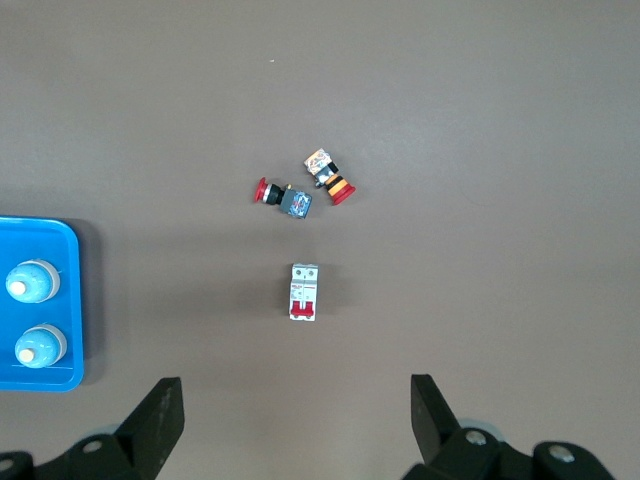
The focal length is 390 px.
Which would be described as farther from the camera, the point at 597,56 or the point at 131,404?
the point at 131,404

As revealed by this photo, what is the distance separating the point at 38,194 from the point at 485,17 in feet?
2.261

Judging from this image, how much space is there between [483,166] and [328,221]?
241 mm

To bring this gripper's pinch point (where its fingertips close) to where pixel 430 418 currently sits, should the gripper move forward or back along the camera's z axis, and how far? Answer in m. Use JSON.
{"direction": "back", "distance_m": 0.044}

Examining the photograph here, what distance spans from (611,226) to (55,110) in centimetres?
83.4

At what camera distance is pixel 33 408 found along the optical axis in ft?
2.033

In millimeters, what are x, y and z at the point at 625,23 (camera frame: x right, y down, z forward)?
(420, -302, 534)

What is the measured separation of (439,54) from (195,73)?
34.3cm

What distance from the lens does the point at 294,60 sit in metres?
0.539

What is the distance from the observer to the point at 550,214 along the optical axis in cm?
57.5

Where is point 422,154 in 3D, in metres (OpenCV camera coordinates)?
(0.145, -0.126, 0.561)

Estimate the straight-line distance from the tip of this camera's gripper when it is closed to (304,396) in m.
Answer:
0.493

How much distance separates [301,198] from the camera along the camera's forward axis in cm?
54.1

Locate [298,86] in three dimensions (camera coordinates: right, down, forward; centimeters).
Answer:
(-3.3, -21.9, 54.4)

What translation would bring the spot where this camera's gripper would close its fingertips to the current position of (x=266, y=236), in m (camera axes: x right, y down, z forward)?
(-0.072, -0.067, 0.414)

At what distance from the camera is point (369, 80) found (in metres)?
0.543

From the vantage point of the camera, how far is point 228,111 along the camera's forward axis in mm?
549

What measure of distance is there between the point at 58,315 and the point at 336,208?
459 mm

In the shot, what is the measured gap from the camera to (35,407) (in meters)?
0.619

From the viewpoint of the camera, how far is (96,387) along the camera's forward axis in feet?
2.015

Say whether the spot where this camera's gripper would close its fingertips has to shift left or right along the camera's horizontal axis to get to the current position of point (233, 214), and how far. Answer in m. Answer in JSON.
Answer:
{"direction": "left", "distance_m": 0.120}

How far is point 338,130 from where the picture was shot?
554 mm

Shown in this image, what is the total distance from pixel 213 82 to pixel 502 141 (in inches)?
16.63

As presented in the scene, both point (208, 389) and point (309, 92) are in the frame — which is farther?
point (208, 389)

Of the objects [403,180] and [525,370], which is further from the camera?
[525,370]
